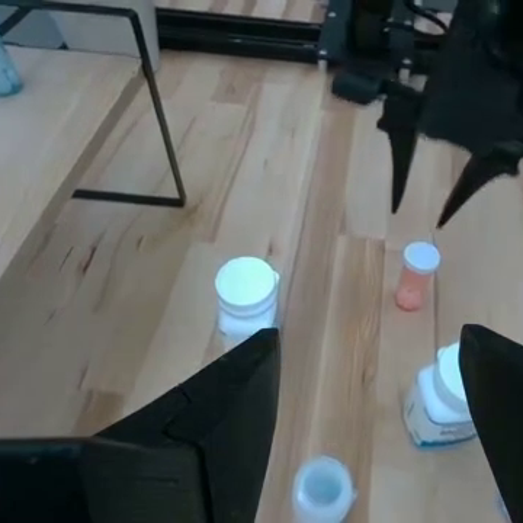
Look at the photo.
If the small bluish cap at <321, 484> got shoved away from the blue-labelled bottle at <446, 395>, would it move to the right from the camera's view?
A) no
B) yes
A
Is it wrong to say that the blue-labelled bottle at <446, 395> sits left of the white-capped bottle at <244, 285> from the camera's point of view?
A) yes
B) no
A
